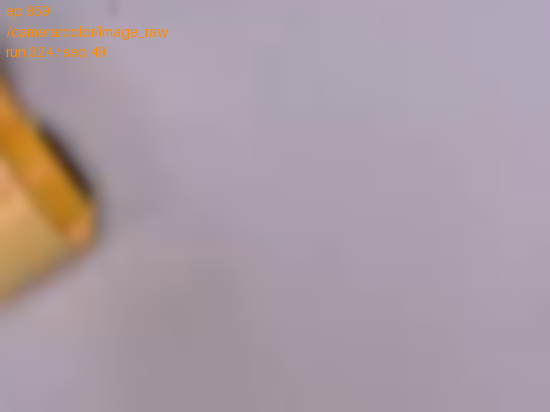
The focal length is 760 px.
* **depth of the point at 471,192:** 26.5 cm
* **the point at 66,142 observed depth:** 24.6 cm
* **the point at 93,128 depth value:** 24.8 cm
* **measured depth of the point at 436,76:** 26.5 cm
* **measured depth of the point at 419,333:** 26.0 cm
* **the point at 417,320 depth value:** 26.0 cm
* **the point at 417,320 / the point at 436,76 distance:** 8.3 cm
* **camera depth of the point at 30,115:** 24.5 cm
